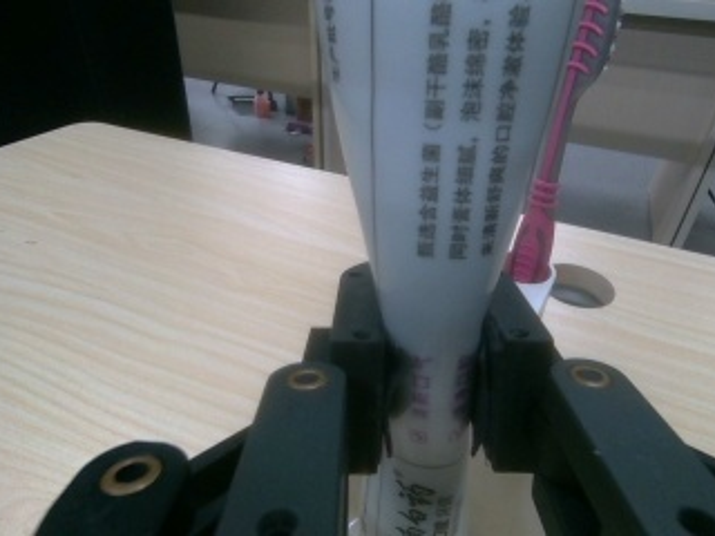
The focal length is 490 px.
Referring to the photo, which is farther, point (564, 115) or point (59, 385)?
point (59, 385)

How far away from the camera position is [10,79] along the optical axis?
118.4 centimetres

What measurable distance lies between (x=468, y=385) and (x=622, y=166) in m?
2.232

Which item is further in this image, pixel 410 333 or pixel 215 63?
pixel 215 63

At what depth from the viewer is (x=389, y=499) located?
98 millimetres

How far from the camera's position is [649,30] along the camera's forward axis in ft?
3.705

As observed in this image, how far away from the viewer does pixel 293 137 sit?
217.1 centimetres

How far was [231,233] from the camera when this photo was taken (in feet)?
1.185

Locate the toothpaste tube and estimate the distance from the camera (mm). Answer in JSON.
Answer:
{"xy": [445, 168], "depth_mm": 56}

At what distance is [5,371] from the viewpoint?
25.1cm

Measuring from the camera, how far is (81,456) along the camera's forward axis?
21.2 centimetres

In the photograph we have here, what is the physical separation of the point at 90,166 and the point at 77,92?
3.445 feet

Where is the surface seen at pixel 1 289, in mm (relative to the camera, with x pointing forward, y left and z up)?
(305, 219, -13)

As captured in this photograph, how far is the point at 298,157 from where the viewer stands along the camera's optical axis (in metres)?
1.993

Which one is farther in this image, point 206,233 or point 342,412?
point 206,233

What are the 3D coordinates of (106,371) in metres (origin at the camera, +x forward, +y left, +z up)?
(0.251, 0.128, -0.053)

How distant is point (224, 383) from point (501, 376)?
0.197 metres

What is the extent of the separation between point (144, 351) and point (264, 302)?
0.233 ft
